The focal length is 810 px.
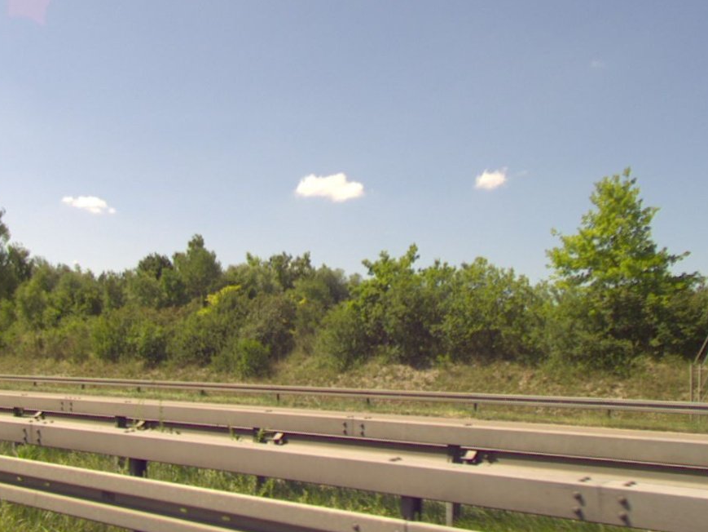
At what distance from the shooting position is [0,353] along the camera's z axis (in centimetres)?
5404

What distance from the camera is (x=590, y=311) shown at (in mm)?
32711

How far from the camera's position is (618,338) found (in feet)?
104

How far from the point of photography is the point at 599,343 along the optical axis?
103 ft

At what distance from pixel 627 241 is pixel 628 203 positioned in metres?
1.60

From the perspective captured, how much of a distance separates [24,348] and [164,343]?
46.0 feet

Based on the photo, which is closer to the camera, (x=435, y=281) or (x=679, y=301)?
(x=679, y=301)

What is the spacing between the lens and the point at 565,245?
1346 inches

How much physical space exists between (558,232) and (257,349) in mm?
14874

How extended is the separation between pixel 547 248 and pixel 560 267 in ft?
3.15

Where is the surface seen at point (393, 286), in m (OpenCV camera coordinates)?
(1.66, 0.93, 36.73)

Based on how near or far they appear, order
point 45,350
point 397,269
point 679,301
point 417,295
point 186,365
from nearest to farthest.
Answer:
point 679,301 < point 417,295 < point 397,269 < point 186,365 < point 45,350

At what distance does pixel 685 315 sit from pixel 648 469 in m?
26.4

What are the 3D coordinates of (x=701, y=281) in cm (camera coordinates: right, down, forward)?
(1337, 68, 3362)

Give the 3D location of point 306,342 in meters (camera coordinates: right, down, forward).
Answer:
(-2.38, 3.70, 40.32)

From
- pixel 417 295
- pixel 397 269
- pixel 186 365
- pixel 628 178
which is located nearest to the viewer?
pixel 628 178

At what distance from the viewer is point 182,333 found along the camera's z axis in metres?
43.2

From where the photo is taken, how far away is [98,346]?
4729 cm

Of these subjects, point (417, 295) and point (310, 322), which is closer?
point (417, 295)

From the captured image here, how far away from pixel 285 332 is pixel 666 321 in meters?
18.7

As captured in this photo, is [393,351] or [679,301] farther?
[393,351]

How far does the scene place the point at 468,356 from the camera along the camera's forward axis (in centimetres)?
3518

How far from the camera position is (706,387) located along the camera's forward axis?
93.7 ft
